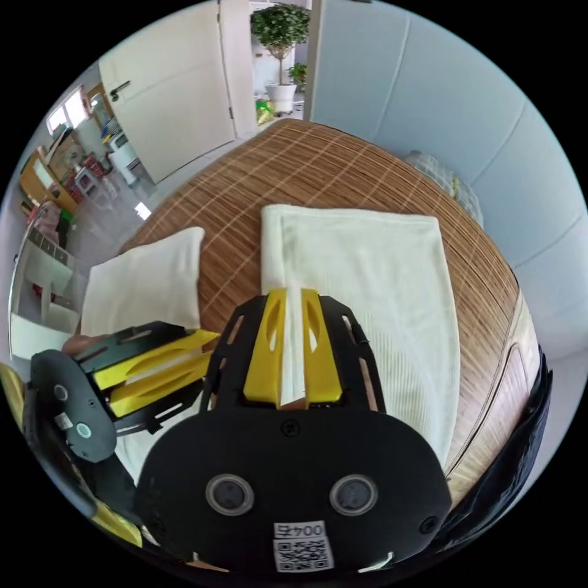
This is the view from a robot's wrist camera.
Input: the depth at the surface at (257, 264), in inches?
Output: ~7.1 in.
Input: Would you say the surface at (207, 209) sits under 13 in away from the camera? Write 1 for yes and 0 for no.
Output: 1
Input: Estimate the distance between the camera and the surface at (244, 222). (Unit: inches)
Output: ~7.7 in.
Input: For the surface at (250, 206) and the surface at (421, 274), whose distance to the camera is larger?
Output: The surface at (250, 206).
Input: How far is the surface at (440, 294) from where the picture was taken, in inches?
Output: ~6.7 in.
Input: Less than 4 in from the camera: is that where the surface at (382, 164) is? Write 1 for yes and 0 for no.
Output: 0
